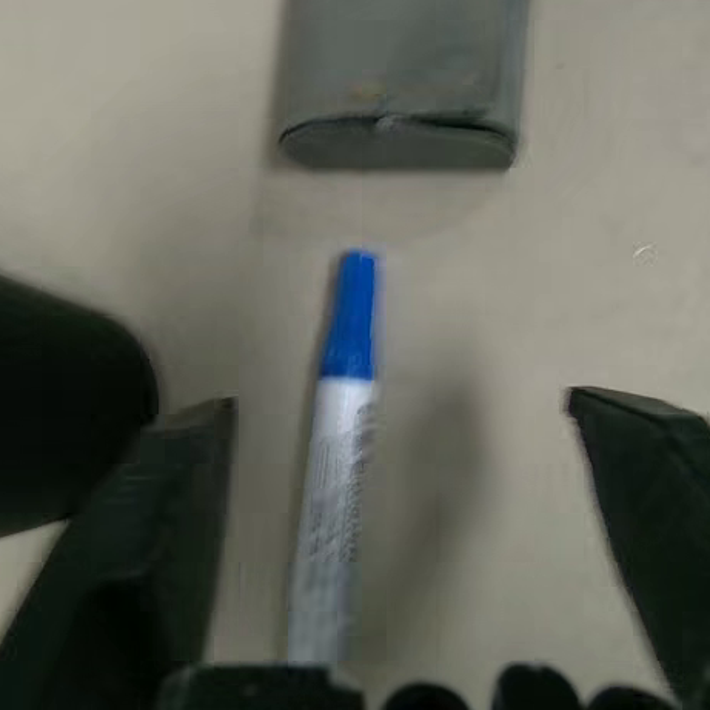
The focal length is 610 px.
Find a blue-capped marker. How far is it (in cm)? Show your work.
Position in the image: (325, 564)
Edges: (310, 455), (365, 460)
Apparent span = √((365 − 310)² + (460 − 455)²) = 55 px
True span ≈ 1.2 cm
Distance from the camera = focal length × true span ÷ apparent span = 610 × 1.2 ÷ 55 = 13.3 cm
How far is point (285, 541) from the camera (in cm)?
15.4
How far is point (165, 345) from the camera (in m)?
0.167
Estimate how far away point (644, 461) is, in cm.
8.0
